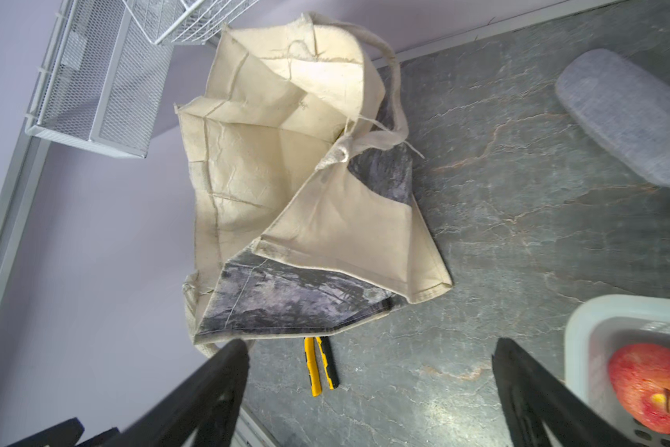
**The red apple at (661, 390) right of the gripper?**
yes

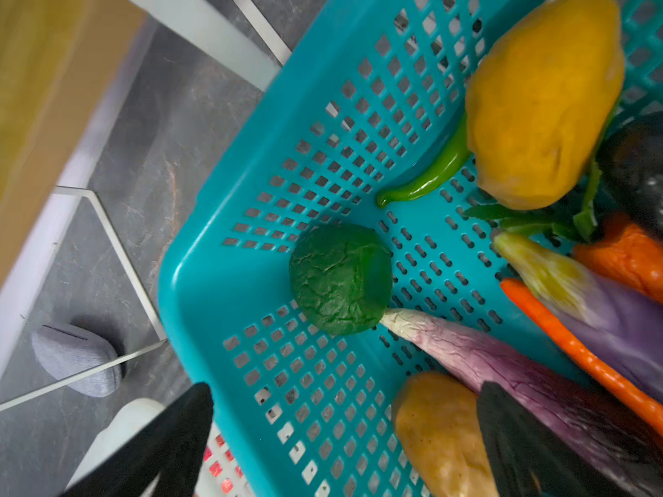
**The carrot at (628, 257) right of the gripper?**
yes

